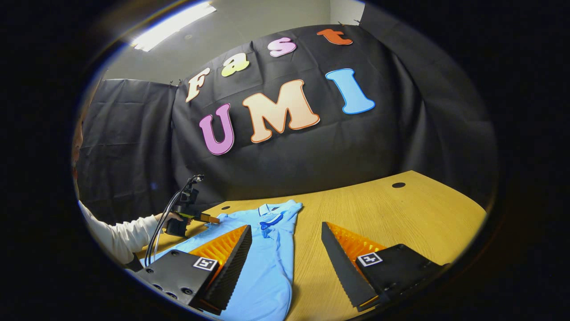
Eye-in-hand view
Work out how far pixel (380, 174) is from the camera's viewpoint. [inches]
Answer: 22.6 inches
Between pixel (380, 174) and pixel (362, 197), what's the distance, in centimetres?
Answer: 24.5 centimetres
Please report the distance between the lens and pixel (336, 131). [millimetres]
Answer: 610 millimetres
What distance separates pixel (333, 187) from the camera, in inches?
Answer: 26.0 inches
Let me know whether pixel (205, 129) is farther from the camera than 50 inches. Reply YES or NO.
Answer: NO
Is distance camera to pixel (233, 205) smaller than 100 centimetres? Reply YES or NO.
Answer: YES
